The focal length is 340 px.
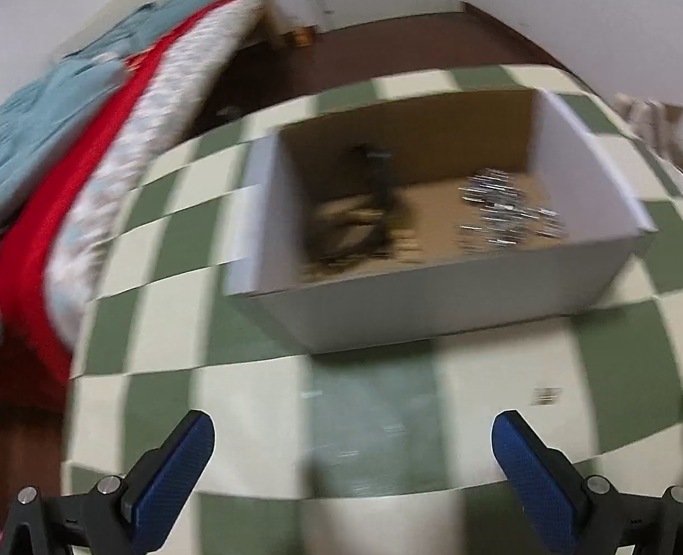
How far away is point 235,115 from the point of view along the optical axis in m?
1.311

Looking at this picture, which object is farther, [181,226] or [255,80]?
[255,80]

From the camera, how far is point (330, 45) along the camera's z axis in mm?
1583

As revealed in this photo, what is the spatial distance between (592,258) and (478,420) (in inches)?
3.72

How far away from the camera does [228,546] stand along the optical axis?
0.453 ft

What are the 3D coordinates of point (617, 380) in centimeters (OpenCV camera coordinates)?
(15.0, 5.1, 13.2)

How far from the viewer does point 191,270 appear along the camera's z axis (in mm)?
253

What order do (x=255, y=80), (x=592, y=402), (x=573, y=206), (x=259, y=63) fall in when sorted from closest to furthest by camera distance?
(x=592, y=402) → (x=573, y=206) → (x=255, y=80) → (x=259, y=63)

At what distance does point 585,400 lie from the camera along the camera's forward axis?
134 millimetres

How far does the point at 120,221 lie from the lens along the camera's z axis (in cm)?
33.6

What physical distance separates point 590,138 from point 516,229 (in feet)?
0.259

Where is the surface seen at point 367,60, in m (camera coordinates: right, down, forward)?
(0.112, -1.017, 1.344)

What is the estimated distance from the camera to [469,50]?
4.052ft

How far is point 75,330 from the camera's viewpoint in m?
0.310

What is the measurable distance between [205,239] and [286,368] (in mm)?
142

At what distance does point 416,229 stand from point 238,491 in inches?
7.57

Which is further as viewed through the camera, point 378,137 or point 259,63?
point 259,63

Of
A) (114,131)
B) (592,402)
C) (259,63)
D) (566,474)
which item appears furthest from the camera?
(259,63)

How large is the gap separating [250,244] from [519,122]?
18.6cm

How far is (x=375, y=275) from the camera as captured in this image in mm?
123

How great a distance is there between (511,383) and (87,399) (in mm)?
319

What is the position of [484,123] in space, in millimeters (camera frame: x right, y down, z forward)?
(91, -102, 191)

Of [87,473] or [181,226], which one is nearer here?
[87,473]
